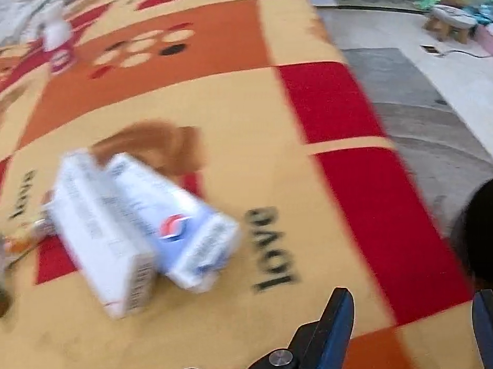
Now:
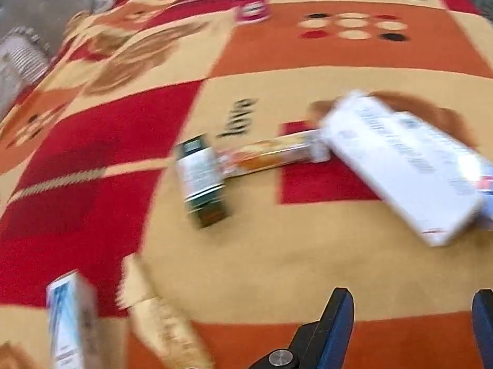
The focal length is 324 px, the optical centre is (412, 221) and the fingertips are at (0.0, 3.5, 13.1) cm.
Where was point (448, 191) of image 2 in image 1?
[109, 255]
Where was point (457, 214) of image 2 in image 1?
[120, 280]
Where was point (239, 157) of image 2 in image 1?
[12, 243]
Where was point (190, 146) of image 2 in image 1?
out of view
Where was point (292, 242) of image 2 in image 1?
[41, 323]
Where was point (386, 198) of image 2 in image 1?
[83, 268]
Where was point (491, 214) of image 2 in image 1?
[168, 269]
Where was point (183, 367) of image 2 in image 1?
out of view
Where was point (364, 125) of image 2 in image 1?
[65, 192]
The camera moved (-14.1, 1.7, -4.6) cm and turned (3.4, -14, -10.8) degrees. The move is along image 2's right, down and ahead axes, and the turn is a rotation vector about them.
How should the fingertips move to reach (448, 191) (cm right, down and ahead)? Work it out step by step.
In image 1: (109, 255)
Lens distortion: too large to triangulate
Estimated depth: about 18.5 cm
Right of the camera = (x - centre x) * depth / focal length = (448 - 412) * 18.5 / 324 = 2.1 cm
Down from the camera = (y - centre y) * depth / focal length = (191 - 221) * 18.5 / 324 = -1.7 cm
Offset = (right, down, depth) - fingertips = (2.1, -1.7, 18.5) - (0.0, 3.5, 13.1) = (2.1, -5.2, 5.4) cm
If I closed now, would that point be between the fingertips? no
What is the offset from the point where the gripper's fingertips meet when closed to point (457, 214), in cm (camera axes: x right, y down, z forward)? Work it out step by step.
In image 1: (120, 280)
Lens distortion: too large to triangulate
Estimated depth: about 18.2 cm
Right of the camera = (x - centre x) * depth / focal length = (457 - 412) * 18.2 / 324 = 2.5 cm
Down from the camera = (y - centre y) * depth / focal length = (214 - 221) * 18.2 / 324 = -0.4 cm
Offset = (right, down, depth) - fingertips = (2.5, -0.4, 18.2) - (0.0, 3.5, 13.1) = (2.5, -3.9, 5.1) cm
If I closed now, would that point be between the fingertips? no
